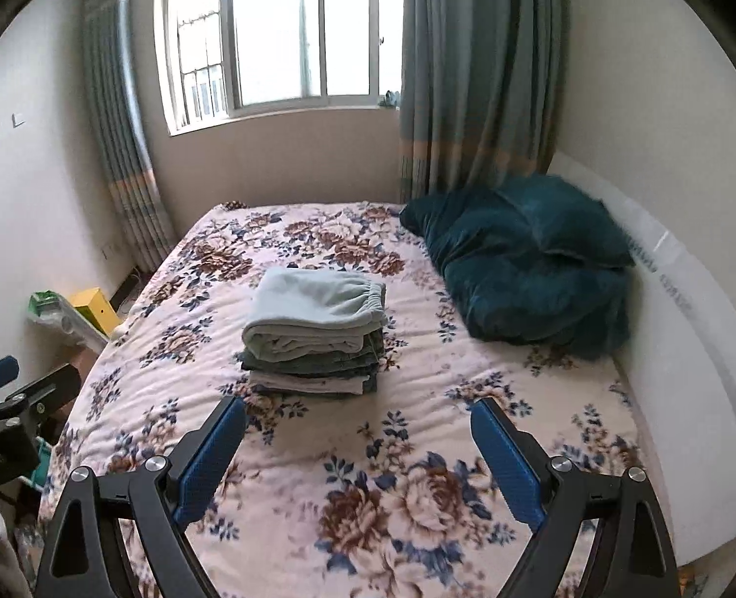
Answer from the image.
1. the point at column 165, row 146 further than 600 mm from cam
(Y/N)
Y
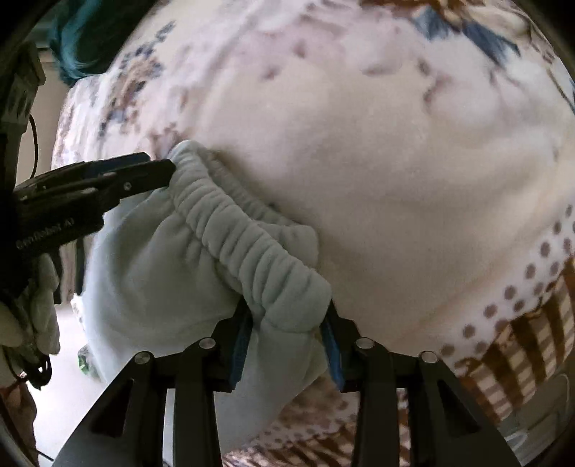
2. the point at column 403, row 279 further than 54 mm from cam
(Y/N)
Y
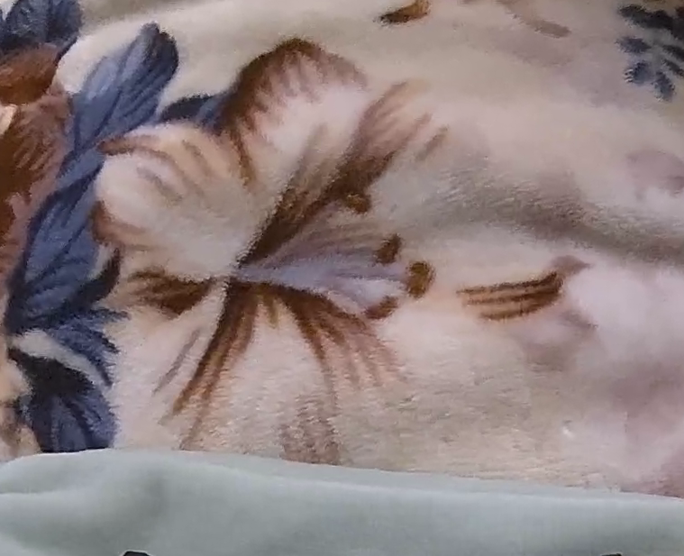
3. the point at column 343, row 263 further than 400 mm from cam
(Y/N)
N
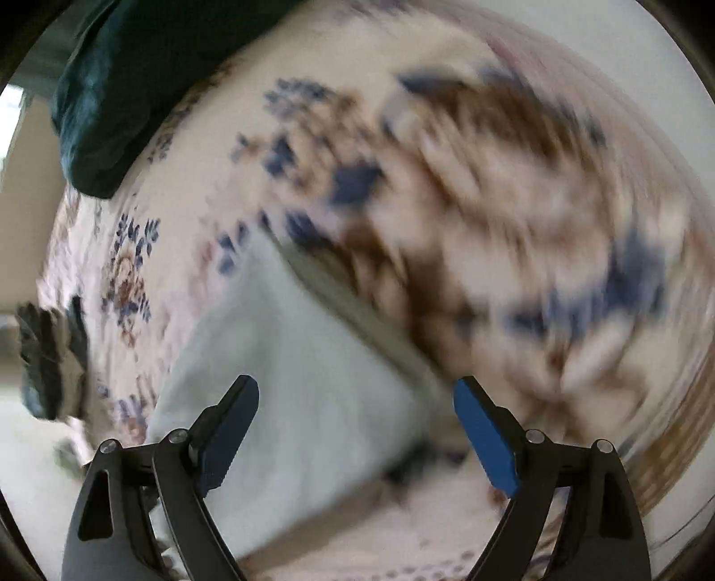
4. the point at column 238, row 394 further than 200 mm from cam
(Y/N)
N
